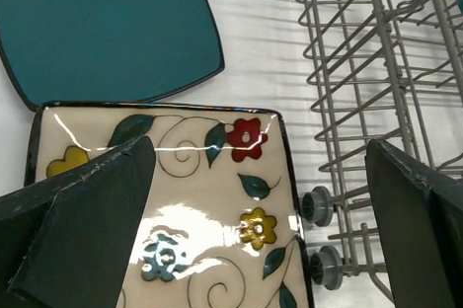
Q: After turning this image 90 degrees to the left, is the teal square plate at pixel (103, 18) in the top or bottom half?
A: bottom
Q: In an unaltered print of this photo, which half, left or right, should you tell a friend to check for the part of the rack at pixel (392, 13)?
A: right
Q: To slide the teal square plate at pixel (103, 18) toward the centre of the photo, which side of it should I push, right or left?
A: left
